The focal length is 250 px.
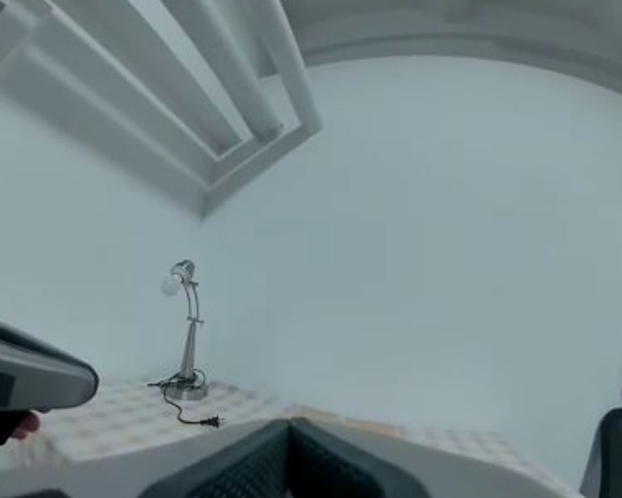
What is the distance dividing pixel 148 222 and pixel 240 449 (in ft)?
3.25

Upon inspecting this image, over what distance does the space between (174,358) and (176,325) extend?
14.1 centimetres

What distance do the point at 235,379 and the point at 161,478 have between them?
0.91 meters

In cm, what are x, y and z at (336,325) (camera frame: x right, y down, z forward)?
(8.7, 24.7, 78.8)

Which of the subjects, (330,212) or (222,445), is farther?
(330,212)

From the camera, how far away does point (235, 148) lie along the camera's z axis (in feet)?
4.01

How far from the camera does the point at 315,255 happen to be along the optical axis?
89.7 centimetres

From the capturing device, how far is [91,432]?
0.28m

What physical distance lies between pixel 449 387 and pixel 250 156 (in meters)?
1.23

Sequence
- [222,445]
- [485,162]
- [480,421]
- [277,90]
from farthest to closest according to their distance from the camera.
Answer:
[277,90]
[485,162]
[480,421]
[222,445]

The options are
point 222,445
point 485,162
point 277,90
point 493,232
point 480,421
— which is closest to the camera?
point 222,445

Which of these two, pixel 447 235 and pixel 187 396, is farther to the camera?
pixel 447 235

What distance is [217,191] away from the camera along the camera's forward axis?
1150mm

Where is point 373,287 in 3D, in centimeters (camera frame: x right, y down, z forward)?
(20.5, 12.1, 80.3)

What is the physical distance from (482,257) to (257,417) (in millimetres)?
850

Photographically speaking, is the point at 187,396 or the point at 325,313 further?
the point at 325,313

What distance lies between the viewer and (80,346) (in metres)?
0.53

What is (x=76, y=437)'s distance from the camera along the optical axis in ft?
0.82

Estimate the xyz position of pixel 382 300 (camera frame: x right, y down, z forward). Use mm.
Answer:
(234, 160, 780)

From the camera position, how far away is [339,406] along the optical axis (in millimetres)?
688

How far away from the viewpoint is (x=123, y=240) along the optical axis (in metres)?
0.73

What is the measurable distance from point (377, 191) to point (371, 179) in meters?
0.06

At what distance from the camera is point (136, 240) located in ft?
2.57
